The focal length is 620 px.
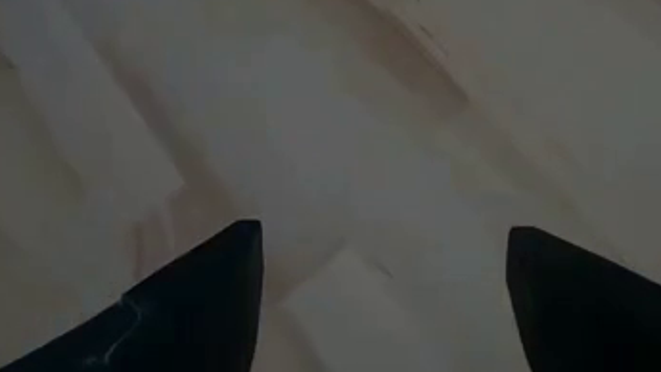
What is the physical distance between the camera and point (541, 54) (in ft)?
1.03

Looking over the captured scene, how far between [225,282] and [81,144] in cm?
28.9

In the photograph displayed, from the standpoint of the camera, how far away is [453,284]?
11.19 inches

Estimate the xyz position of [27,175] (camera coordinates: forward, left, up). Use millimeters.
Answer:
(340, 165, 6)

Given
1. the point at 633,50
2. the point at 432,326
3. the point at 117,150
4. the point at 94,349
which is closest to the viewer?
the point at 94,349

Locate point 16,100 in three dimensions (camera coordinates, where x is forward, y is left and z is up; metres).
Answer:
(0.358, 0.182, 0.050)

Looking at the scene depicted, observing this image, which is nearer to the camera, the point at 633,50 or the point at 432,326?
the point at 432,326

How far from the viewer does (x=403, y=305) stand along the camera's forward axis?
11.22 inches

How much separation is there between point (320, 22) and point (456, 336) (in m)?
0.18

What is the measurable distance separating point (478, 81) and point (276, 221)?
0.406 ft

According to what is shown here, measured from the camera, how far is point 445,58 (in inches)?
12.68

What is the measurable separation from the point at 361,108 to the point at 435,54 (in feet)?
0.16

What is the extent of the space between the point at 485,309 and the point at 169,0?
0.812 ft

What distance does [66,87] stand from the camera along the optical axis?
0.35 m

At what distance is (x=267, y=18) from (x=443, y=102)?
0.11m

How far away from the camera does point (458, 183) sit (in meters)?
0.30

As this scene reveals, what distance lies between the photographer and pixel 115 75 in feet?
1.16

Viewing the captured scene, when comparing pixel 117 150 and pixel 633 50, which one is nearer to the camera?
pixel 633 50

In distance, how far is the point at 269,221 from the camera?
0.31 meters

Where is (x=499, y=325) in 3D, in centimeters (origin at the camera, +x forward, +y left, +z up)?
(27.6, -7.3, -6.0)

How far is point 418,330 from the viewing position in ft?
0.92

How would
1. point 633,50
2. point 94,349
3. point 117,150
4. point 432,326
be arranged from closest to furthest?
point 94,349 → point 432,326 → point 633,50 → point 117,150
